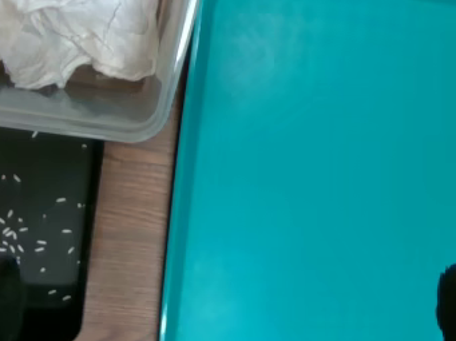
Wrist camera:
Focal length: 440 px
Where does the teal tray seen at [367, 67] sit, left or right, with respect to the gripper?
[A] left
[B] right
B
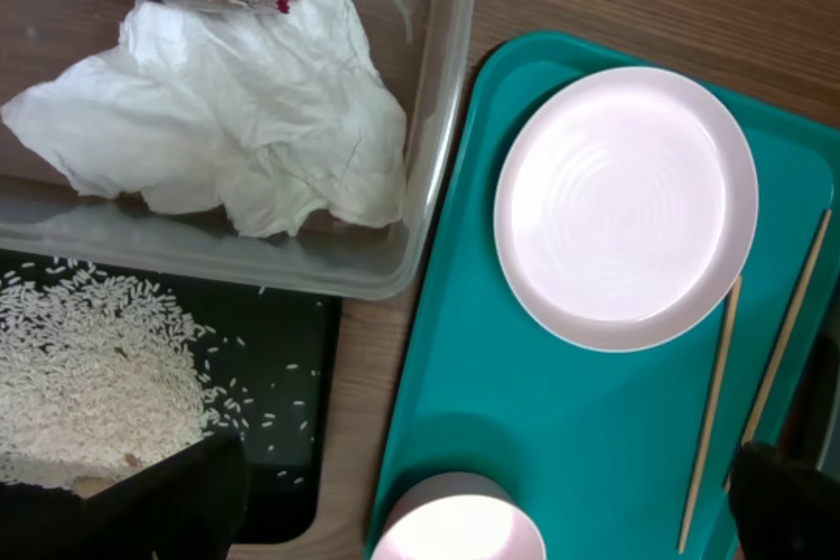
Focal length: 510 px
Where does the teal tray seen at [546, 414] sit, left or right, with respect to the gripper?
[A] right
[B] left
A
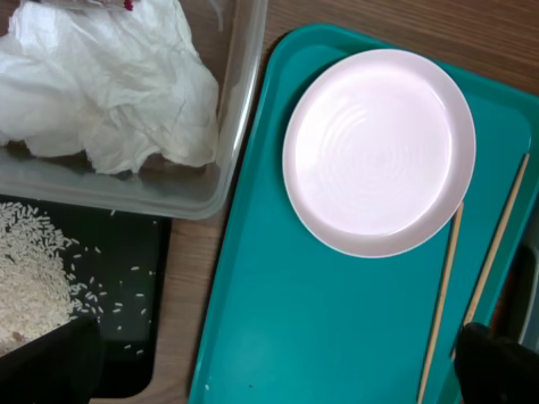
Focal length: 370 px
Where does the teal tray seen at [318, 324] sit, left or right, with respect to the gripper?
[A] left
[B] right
B
